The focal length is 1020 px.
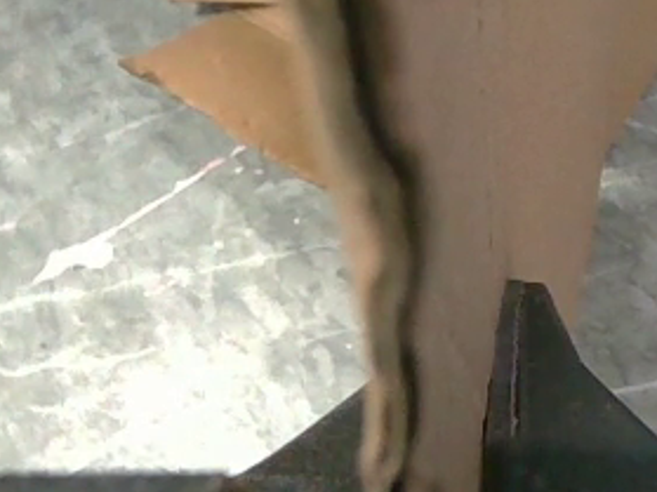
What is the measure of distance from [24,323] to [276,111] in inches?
5.07

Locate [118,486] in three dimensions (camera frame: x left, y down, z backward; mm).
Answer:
(7, 8, -36)

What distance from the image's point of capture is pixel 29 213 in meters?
0.454

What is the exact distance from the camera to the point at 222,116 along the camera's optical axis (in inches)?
16.45

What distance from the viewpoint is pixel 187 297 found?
16.05 inches

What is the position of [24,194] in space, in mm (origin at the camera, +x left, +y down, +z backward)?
(122, -23, -458)

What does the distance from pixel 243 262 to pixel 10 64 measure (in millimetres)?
164

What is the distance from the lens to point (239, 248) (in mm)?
407

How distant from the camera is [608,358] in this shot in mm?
335

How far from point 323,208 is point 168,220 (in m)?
0.066

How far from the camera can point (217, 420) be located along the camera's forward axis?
384mm

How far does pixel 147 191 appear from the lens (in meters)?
0.434

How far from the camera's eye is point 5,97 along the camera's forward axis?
0.483m

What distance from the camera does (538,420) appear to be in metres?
0.090

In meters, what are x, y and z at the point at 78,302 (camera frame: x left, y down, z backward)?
(0.093, 0.021, -0.427)
